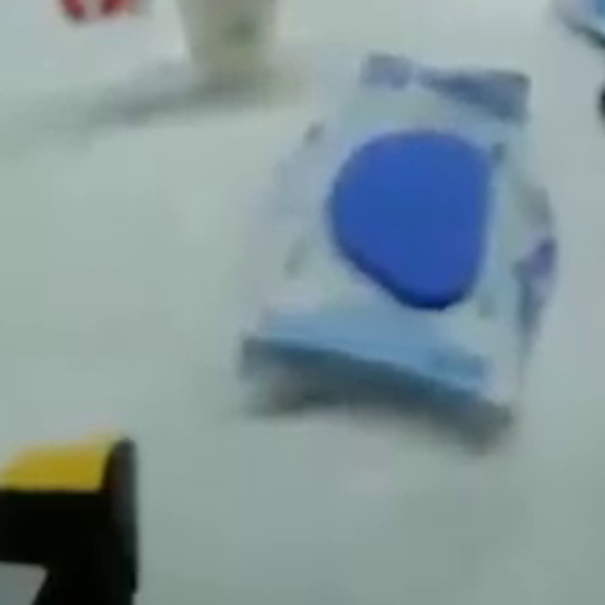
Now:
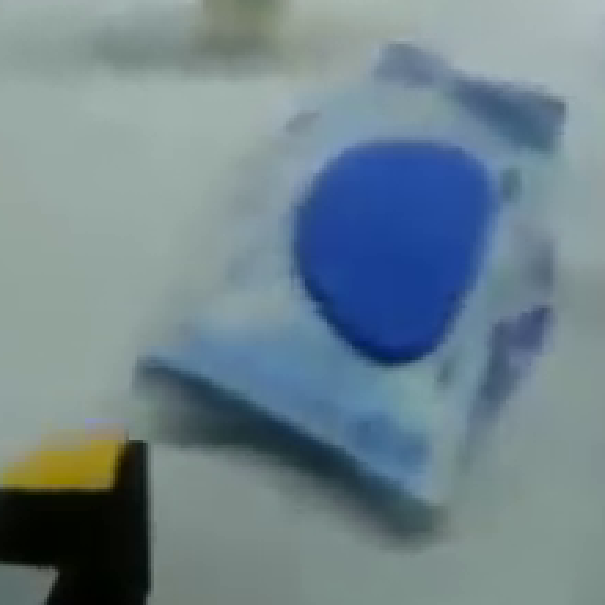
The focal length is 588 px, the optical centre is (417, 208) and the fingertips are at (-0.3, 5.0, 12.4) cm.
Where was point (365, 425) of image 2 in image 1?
[435, 354]
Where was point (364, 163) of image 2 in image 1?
[374, 159]
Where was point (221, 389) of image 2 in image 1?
[313, 350]
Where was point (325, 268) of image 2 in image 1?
[366, 245]
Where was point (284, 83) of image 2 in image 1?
[285, 107]
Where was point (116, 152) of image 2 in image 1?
[155, 191]
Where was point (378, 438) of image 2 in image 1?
[448, 362]
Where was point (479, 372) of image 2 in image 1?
[514, 299]
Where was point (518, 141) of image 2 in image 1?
[496, 116]
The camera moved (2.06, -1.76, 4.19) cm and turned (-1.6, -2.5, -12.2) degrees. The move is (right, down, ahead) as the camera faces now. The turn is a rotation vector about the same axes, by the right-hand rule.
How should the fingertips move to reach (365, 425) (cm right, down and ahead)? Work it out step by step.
In image 1: (435, 354)
Lens distortion: too large to triangulate
Estimated depth ~ 17.4 cm
Right of the camera ~ -1.6 cm
Down from the camera ~ 6.8 cm
Offset = (right, down, depth) - fingertips = (-1.6, 6.8, 17.4) - (-0.3, 5.0, 12.4) = (-1.3, 1.8, 5.0) cm
If I closed now, would that point be between the fingertips? no
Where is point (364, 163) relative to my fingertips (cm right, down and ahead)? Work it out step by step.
In image 1: (374, 159)
Lens distortion: small
Corrected for the turn = (374, 159) rotated by (1.6, 2.5, 12.2) degrees = (413, 137)
Shift in x = 413 - 364 = 49 px
Pixels from centre = 413 - 417 = -4 px
Depth = (focal length * move right - pixels from centre * move ahead) / shift = (588 * 2.06 - (-4) * 4.19) / 49 = (1211.28 - (-16.76)) / 49 = 1228.04 / 49 = 25.1 cm
Right of the camera = (x - centre x) * depth / focal length = (364 - 417) * 25.1 / 588 = -2.3 cm
Down from the camera = (y - centre y) * depth / focal length = (163 - 208) * 25.1 / 588 = -1.9 cm
Offset = (right, down, depth) - fingertips = (-2.3, -1.9, 25.1) - (-0.3, 5.0, 12.4) = (-2.0, -6.9, 12.7) cm
If I closed now, would that point be between the fingertips? no
